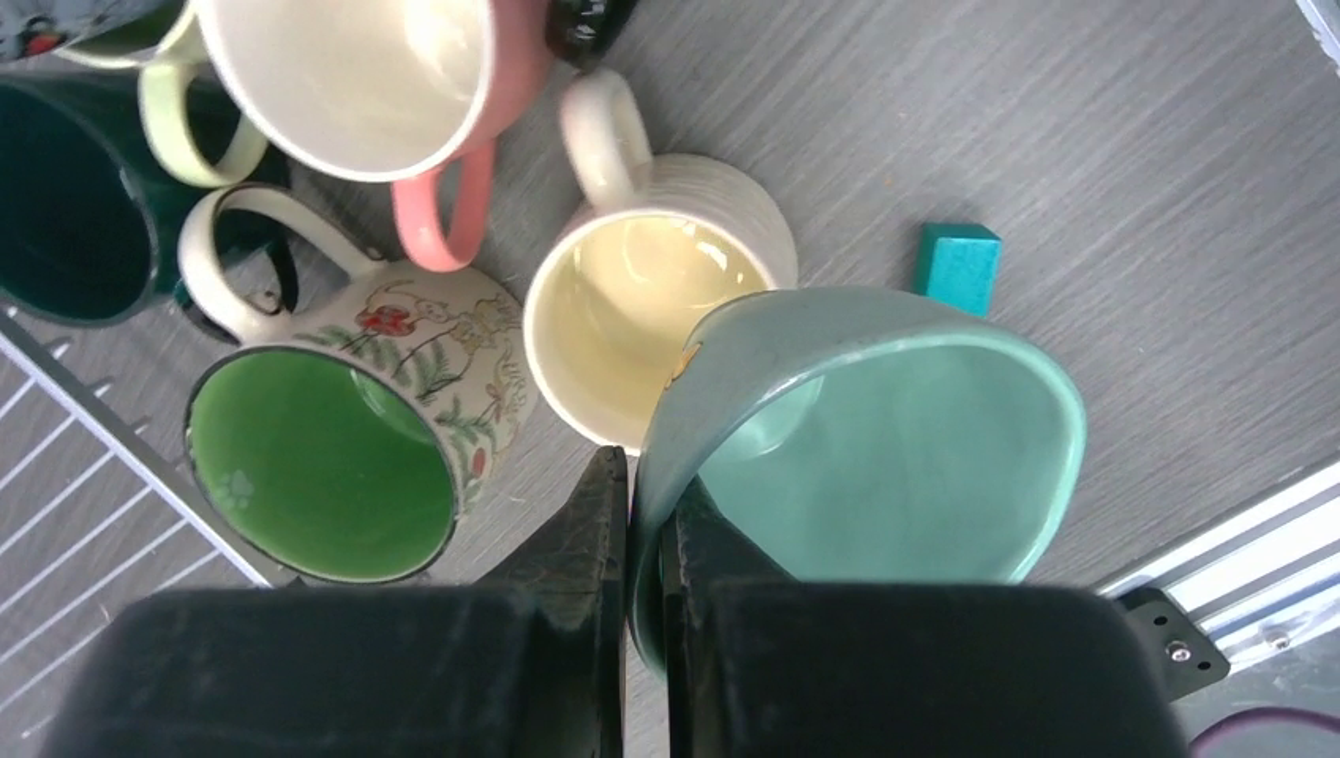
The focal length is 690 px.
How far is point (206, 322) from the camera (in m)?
0.26
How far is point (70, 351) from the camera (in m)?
0.36
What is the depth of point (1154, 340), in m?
0.29
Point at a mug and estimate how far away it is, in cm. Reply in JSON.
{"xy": [356, 417], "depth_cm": 33.1}
